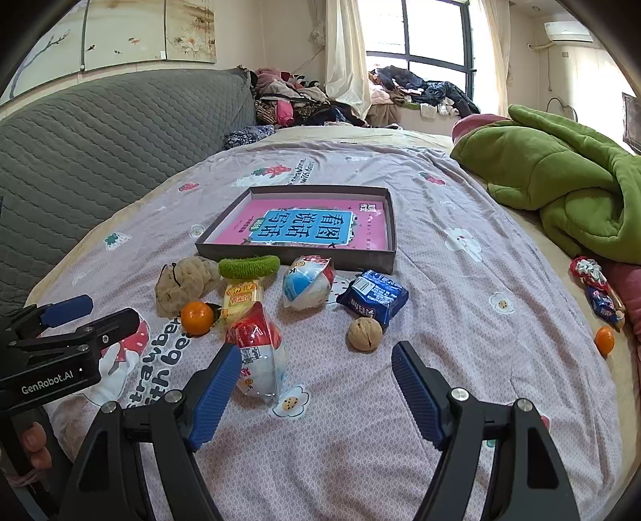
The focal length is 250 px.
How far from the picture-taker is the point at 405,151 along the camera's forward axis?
0.757 meters

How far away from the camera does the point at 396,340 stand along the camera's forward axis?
23.1cm

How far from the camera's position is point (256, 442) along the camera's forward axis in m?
0.158

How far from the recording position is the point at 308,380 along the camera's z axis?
198 millimetres

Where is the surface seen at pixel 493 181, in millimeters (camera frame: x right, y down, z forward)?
(523, -296, 554)

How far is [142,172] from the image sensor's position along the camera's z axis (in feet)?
2.335

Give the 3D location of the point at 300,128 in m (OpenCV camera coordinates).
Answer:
(-0.121, -1.053, 1.464)

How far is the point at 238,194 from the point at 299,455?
55.6 centimetres

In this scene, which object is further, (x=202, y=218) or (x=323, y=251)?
(x=202, y=218)

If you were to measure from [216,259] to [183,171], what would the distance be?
770 millimetres

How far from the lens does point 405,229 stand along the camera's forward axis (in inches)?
15.69

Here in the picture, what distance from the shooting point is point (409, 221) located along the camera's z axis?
41.7cm

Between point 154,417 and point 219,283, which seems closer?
point 154,417

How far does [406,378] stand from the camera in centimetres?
9.4

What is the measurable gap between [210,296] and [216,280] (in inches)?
0.99

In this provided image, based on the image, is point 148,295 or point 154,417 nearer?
point 154,417

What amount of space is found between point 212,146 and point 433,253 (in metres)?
1.287

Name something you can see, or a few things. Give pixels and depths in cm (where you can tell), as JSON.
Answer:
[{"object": "shallow dark box", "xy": [297, 251]}, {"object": "red-and-white snack bag", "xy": [259, 357], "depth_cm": 16.8}, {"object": "blue-and-white egg pack", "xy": [307, 287], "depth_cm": 23.6}, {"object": "green blanket", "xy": [561, 172]}, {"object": "green hair tie", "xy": [248, 265]}, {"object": "blue wrapper", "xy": [375, 295], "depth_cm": 25.0}]
